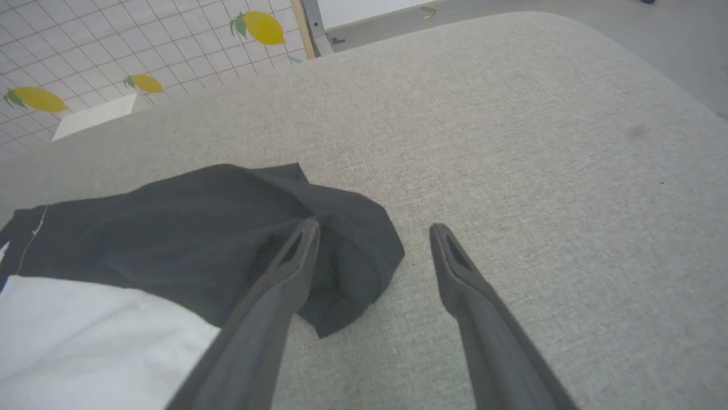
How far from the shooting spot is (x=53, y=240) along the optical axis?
18.5 cm

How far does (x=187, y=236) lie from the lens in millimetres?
182

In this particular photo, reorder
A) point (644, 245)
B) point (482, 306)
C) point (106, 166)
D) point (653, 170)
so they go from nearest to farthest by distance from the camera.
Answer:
point (482, 306), point (644, 245), point (653, 170), point (106, 166)

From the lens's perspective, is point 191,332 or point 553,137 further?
point 553,137

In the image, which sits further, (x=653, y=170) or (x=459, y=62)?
(x=459, y=62)

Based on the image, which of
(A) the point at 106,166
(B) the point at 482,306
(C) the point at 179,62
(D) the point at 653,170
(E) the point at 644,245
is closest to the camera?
(B) the point at 482,306

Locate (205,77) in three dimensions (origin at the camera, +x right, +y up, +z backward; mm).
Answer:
(-411, 330, -715)

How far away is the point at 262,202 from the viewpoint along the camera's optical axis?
18.9 cm

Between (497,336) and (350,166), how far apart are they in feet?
0.497

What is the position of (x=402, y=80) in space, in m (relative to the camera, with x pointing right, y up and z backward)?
(0.034, 0.111, -0.250)

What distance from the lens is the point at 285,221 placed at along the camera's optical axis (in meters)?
0.179

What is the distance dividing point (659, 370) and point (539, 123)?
0.160 metres

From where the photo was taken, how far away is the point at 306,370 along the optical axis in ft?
0.436

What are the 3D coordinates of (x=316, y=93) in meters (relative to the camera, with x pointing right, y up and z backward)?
(-0.043, 0.100, -0.254)

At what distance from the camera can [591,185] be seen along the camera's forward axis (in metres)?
0.173

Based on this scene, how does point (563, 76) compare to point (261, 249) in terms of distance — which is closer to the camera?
point (261, 249)

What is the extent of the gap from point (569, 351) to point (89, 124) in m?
0.971

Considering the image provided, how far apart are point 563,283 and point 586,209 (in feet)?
0.171

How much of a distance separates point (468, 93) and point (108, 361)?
0.977 feet

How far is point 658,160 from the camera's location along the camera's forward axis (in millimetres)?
179

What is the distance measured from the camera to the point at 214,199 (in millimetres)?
192

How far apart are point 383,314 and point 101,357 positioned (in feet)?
0.509

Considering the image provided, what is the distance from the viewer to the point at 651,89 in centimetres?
21.8
